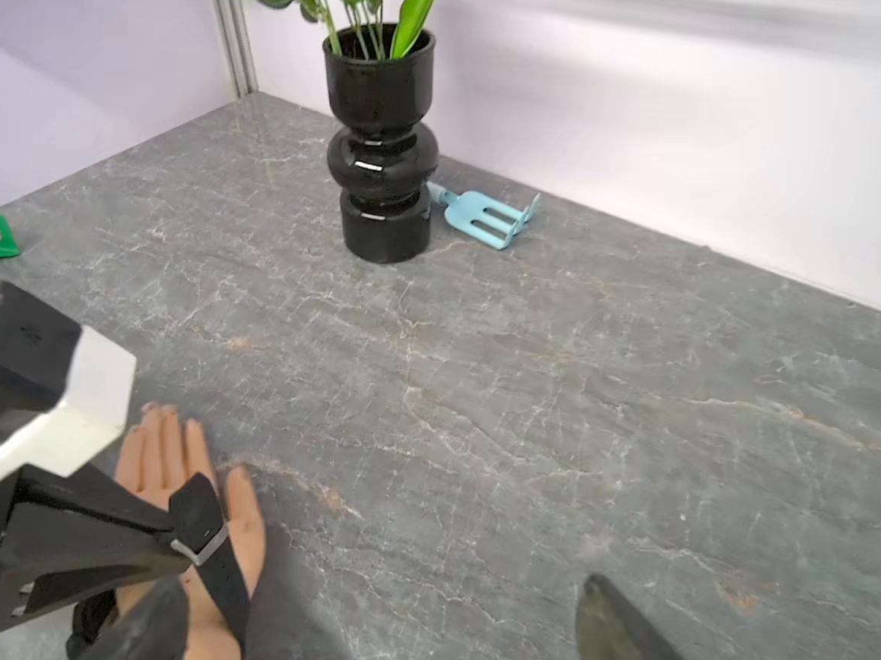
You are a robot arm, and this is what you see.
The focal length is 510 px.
The side-to-side move that centers the gripper on the watch at (226, 594) is 7 cm to the left.
The side-to-side move that centers the gripper on the silver buckle at (201, 551) is 7 cm to the left.
From the end effector fingertips to the black vase at (380, 191) it is 39 cm.
